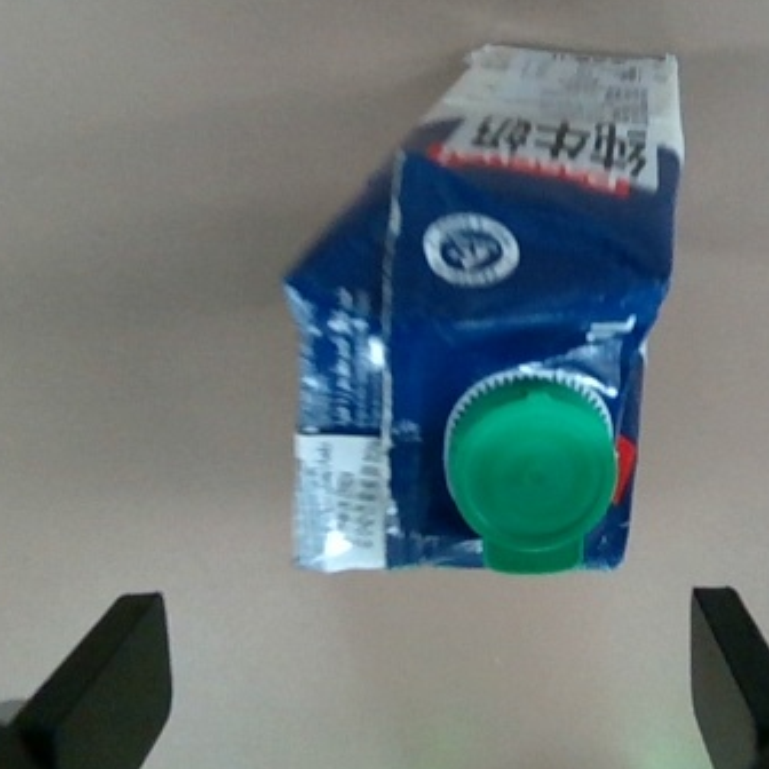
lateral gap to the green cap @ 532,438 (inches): right: 0.7
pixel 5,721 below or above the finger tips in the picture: below
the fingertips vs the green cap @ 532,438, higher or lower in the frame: lower
